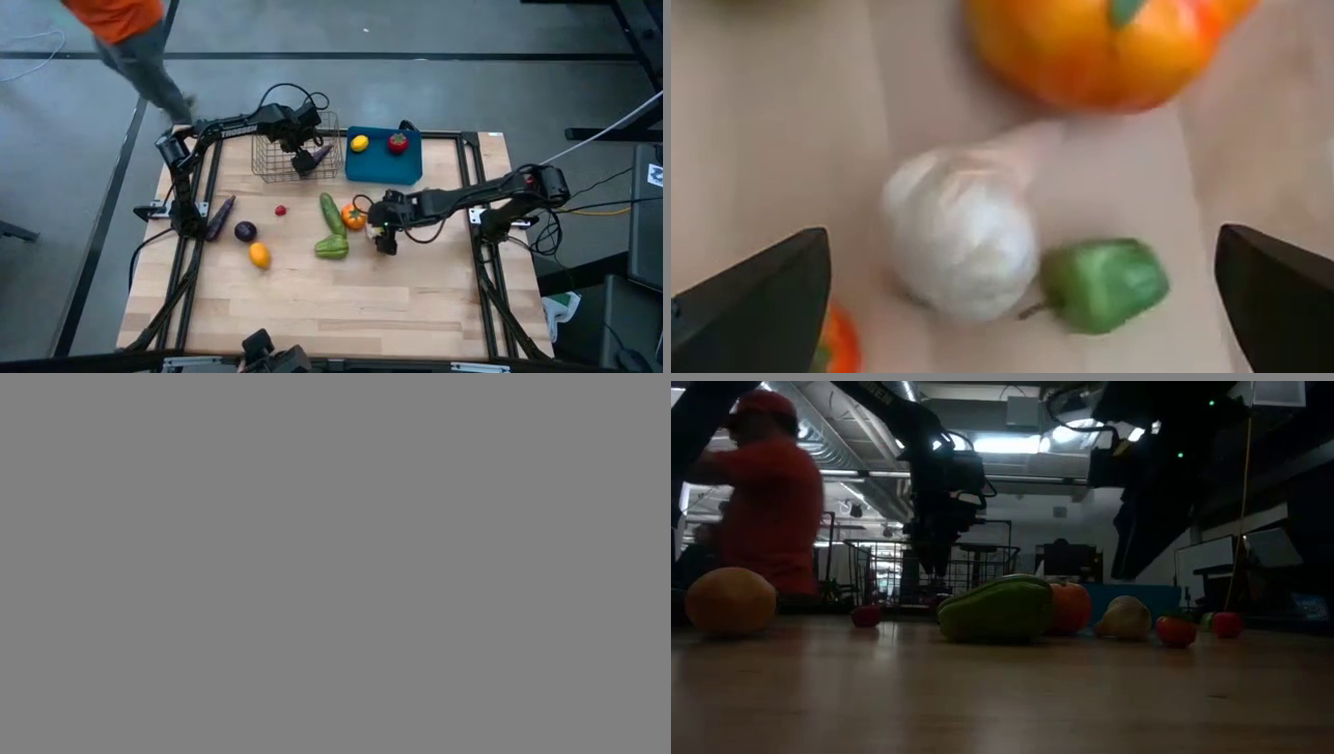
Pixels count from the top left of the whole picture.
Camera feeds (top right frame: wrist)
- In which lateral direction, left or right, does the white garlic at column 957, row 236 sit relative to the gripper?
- left
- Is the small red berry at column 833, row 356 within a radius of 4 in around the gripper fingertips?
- yep
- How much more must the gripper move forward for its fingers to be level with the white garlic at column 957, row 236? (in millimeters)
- 25 mm
